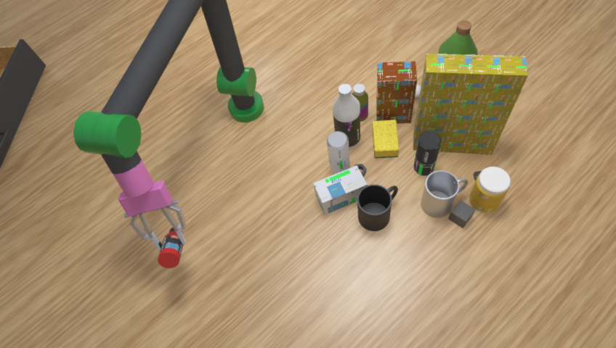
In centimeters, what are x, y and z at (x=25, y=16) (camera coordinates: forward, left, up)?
(167.6, 105.9, 59.3)

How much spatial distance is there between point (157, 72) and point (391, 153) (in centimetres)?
61.5

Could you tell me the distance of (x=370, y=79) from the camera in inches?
52.62

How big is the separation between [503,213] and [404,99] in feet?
1.220

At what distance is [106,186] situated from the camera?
4.105 ft

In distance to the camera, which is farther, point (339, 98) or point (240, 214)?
point (240, 214)

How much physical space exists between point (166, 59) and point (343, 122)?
0.446 meters

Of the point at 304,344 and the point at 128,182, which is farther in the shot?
the point at 304,344

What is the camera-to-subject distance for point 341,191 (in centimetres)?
108.3

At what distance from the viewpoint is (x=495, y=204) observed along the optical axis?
104.1cm

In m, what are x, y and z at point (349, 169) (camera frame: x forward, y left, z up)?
(1.110, -0.104, 0.012)

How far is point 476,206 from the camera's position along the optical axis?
107.9 centimetres

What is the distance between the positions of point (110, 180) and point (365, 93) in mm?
749

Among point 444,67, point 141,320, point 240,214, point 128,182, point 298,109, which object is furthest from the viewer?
point 298,109

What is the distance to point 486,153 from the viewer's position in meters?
1.160

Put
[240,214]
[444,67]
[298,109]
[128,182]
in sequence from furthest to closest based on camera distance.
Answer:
[298,109], [240,214], [444,67], [128,182]

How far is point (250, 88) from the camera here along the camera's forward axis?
1210 millimetres

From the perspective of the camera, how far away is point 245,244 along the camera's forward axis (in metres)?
1.117

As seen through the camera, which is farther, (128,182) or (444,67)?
(444,67)

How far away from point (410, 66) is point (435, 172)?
27.8 centimetres

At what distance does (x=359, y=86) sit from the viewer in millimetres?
1179

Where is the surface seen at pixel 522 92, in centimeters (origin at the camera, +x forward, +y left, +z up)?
(125.1, -60.1, 22.9)

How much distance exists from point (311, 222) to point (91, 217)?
1.972 ft
